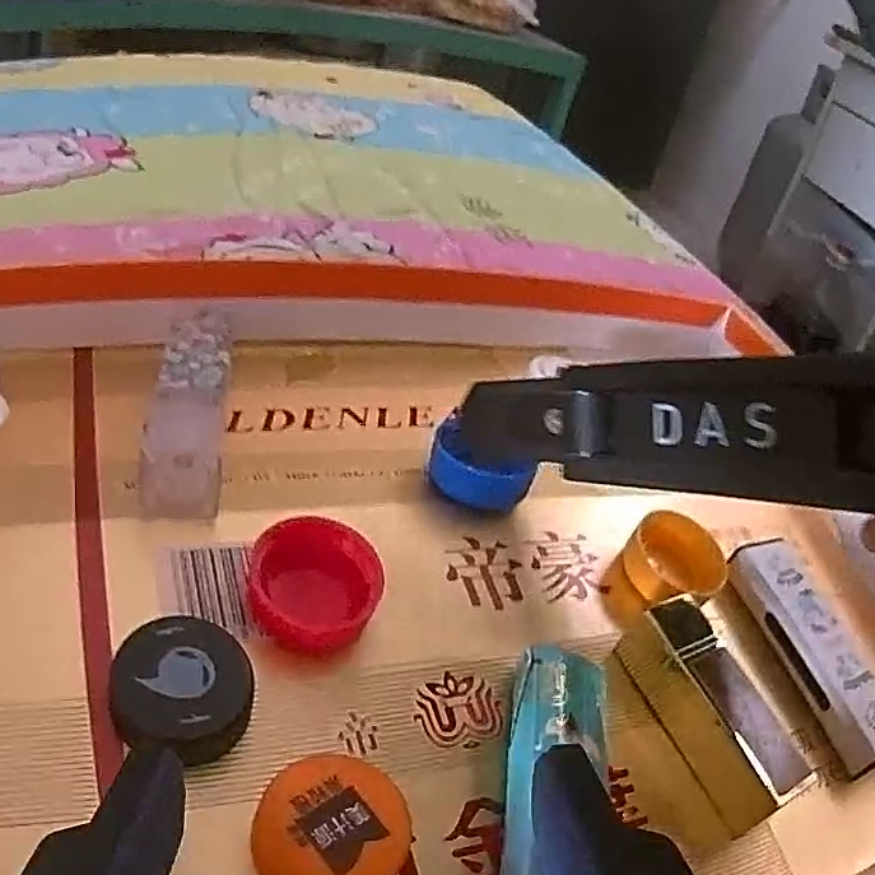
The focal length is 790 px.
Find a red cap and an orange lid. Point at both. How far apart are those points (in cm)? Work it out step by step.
Red cap: pixel (317, 576), depth ≈ 18.4 cm
Orange lid: pixel (331, 829), depth ≈ 13.8 cm
Difference across the image ≈ 4.6 cm
Depth difference = 18.4 - 13.8 = 4.6 cm
Distance = sqrt(difference across the image^2 + depth difference^2) = sqrt(4.6^2 + 4.6^2) = 6.5 cm
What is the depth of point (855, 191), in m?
1.123
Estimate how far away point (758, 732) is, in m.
0.166
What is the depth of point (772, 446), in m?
0.091
